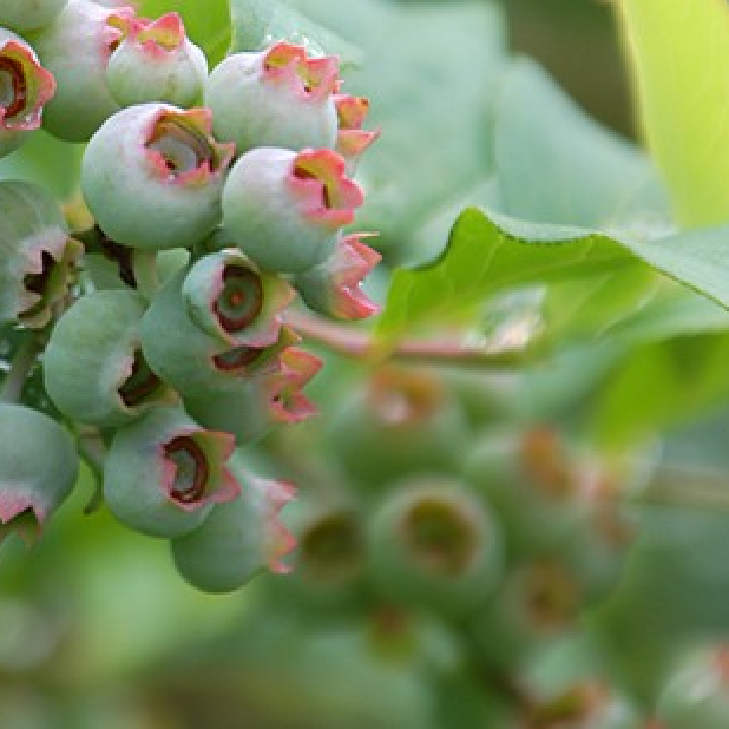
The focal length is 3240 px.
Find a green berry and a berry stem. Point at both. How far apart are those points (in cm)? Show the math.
Green berry: at (3, 470), depth ≈ 20.9 cm
Berry stem: at (411, 345), depth ≈ 25.5 cm
Gap in the image plane ≈ 3.0 cm
Depth gap = 25.5 - 20.9 = 4.6 cm
Straight-line distance = √(gap in the image plane² + depth gap²) = √(3.0² + 4.6²) = 5.5 cm
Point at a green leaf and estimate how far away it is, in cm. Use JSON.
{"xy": [706, 265], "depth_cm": 21.7}
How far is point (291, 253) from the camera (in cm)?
20.0
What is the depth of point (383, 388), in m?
0.283
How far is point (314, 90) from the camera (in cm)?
20.5
